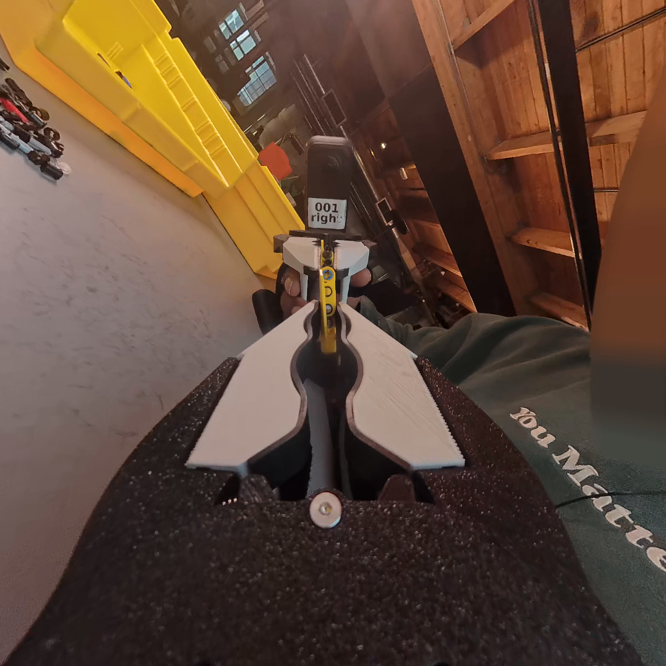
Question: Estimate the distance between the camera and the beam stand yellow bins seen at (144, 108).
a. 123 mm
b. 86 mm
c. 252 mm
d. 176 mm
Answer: c. 252 mm

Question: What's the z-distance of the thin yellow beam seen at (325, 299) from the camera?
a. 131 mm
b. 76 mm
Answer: a. 131 mm

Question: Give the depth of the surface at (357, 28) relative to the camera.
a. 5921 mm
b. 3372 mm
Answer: b. 3372 mm

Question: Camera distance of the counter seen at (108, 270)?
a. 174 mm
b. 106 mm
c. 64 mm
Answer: a. 174 mm

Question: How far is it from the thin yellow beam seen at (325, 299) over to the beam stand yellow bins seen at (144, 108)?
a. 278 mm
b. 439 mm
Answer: a. 278 mm

